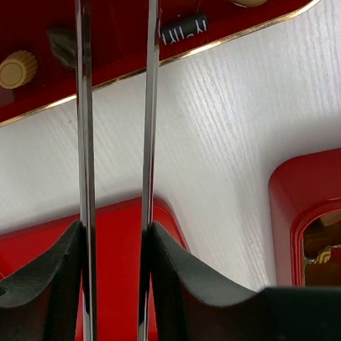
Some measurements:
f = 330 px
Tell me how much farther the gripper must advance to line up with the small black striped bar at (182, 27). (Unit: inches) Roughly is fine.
4 in forward.
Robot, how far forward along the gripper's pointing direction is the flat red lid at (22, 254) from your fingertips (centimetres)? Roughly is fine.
7 cm forward.
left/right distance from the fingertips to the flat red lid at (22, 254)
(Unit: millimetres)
About 89 mm to the left.
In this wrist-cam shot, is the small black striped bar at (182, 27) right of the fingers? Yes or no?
yes
